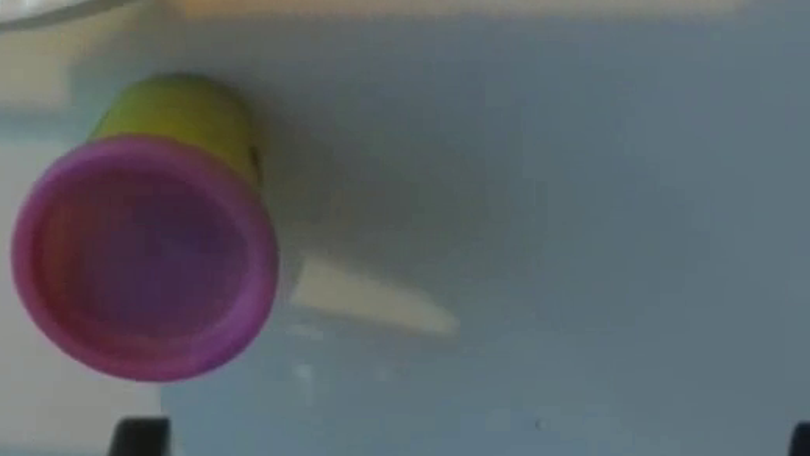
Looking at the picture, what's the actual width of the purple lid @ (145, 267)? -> approximately 5.0 cm
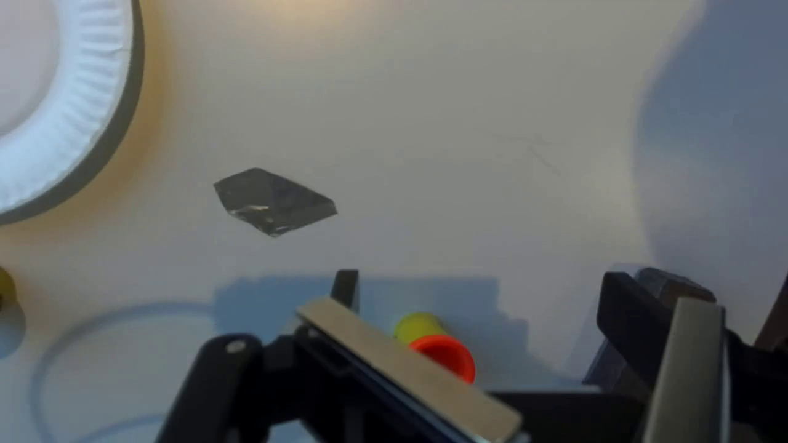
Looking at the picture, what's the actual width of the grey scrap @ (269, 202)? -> approximately 3.8 cm
